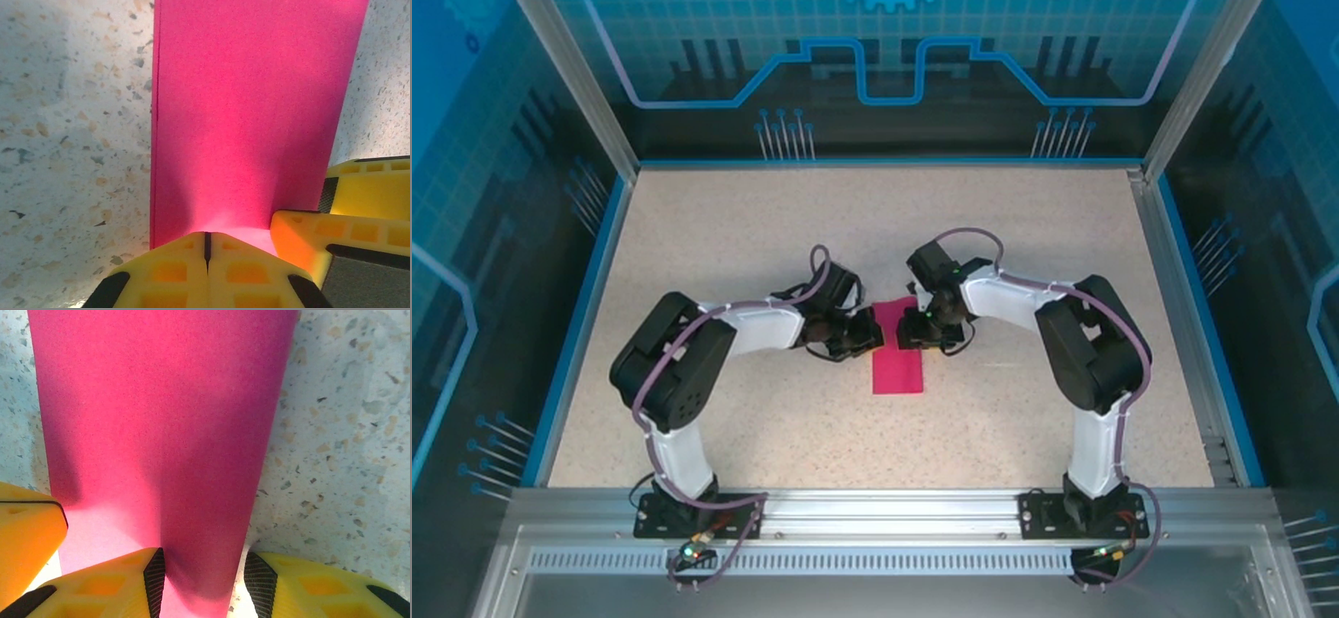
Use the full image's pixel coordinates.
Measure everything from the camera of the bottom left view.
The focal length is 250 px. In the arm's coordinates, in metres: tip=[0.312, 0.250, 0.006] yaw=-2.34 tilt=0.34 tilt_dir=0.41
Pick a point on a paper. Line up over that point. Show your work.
Paper: at (160, 419)
Going straight down, the gripper lands at: (209, 559)
Error right in the image ~ -0.015 m
Error up in the image ~ 0.052 m
Image right, in the arm's axes = (cos(yaw), sin(yaw)) = (cos(-2.34), sin(-2.34)) = (-0.696, -0.718)
Image up, in the arm's axes = (-sin(yaw), cos(yaw)) = (0.718, -0.696)
Move = error right * image right + error up * image up = -0.015 * (-0.696, -0.718) + 0.052 * (0.718, -0.696) = (0.048, -0.025) m
Target = tip + move = (0.312, 0.250) + (0.048, -0.025) = (0.360, 0.225) m
Length of the move = sqrt(0.048**2 + (-0.025)**2) = 0.054 m
Lined up already (within 0.02 m)? 0.054 >= 0.02, so no
